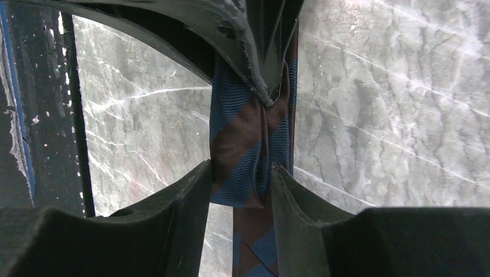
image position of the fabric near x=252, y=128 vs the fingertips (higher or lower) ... higher
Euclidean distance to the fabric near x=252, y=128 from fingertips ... 0.03 m
